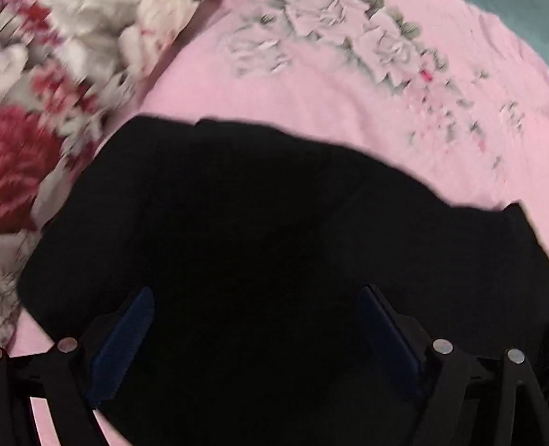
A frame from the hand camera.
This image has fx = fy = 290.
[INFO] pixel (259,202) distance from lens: 14 centimetres
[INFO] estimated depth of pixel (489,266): 17 centimetres
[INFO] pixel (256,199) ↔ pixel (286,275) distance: 4 centimetres
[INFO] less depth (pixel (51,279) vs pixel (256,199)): pixel (51,279)
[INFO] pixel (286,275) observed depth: 14 centimetres
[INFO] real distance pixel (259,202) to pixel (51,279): 11 centimetres
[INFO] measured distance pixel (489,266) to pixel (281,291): 16 centimetres
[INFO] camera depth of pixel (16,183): 9 centimetres
